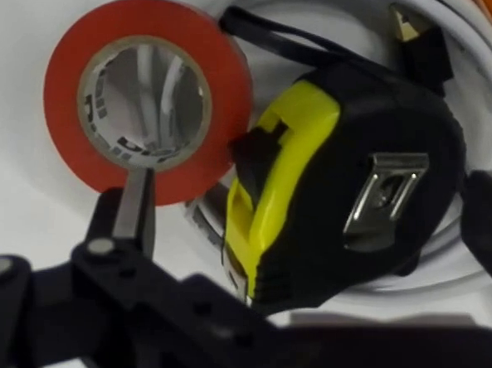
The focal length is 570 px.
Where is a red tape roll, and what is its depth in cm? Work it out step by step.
Pixel: (134, 21)
Opposite edges: (46, 76), (248, 121)
Size in pixels = √((248 − 46)² + (121 − 76)²) = 207 px
True size ≈ 6.6 cm
Distance from the camera = focal length × true size / size in pixels = 570 × 6.6 / 207 = 18.2 cm
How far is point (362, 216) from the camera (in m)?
0.17
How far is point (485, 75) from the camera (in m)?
0.19
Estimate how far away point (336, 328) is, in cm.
8.6
